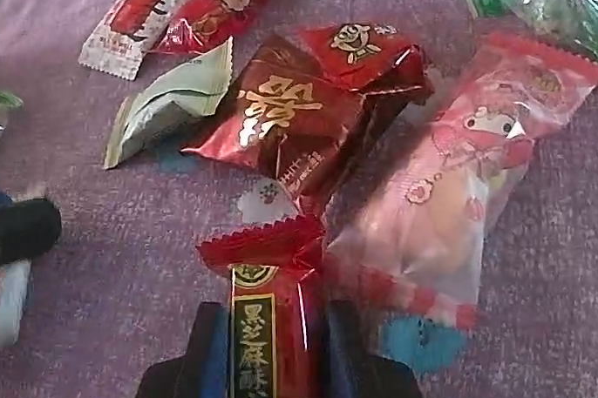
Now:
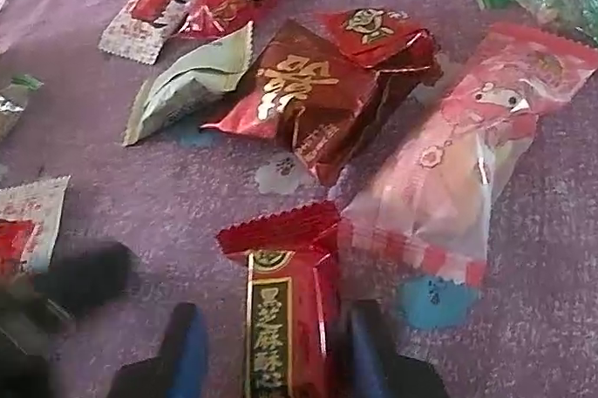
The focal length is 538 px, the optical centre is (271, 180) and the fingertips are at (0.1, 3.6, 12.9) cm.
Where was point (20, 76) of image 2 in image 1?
[0, 93]
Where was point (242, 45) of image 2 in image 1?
[223, 64]
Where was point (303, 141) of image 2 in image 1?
[286, 170]
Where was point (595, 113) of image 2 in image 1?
[595, 133]
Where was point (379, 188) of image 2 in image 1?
[366, 224]
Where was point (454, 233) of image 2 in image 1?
[444, 272]
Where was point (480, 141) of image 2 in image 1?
[472, 173]
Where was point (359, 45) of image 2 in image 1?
[344, 65]
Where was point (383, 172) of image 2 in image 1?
[369, 206]
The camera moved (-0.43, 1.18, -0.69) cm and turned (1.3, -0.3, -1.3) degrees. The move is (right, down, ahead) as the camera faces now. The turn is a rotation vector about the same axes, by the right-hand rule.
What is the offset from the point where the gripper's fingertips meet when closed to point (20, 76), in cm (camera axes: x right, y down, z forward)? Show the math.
Same point in image 1: (0, 93)
Lens distortion: significant, but it mostly cancels in the depth
With the camera's turn undone = (0, 93) rotated by (-1.3, 0.3, 1.3) degrees = (6, 100)
Parallax in y = 100 - 76 = 24 px
Pixels from centre = 100 - 180 = -80 px
Depth = (focal length · move down - pixels from centre · move ahead) / parallax = (538 · 1.18 - (-80) · (-0.69)) / 24 = (634.84 - 55.2) / 24 = 579.64 / 24 = 24.2 cm
Right of the camera ≈ -12.4 cm
Down from the camera ≈ -5.2 cm
Offset = (right, down, depth) - fingertips = (-12.4, -5.2, 24.2) - (0.1, 3.6, 12.9) = (-12.5, -8.8, 11.3) cm
If I closed now, would that point be between the fingertips? no
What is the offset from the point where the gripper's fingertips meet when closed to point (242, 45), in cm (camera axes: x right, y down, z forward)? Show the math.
Same point in image 1: (223, 64)
Lens distortion: small
With the camera's turn undone = (223, 64) rotated by (-1.3, 0.3, 1.3) degrees = (229, 76)
Parallax in y = 76 - 45 = 31 px
Pixels from centre = 76 - 180 = -104 px
Depth = (focal length · move down - pixels from centre · move ahead) / parallax = (538 · 1.18 - (-104) · (-0.69)) / 31 = (634.84 - 71.76) / 31 = 563.08 / 31 = 18.2 cm
Right of the camera = (x - centre x) · depth / focal length = (242 - 271) · 18.2 / 538 = -1.0 cm
Down from the camera = (y - centre y) · depth / focal length = (45 - 180) · 18.2 / 538 = -4.6 cm
Offset = (right, down, depth) - fingertips = (-1.0, -4.6, 18.2) - (0.1, 3.6, 12.9) = (-1.1, -8.2, 5.3) cm
If I closed now, would that point be between the fingertips? no
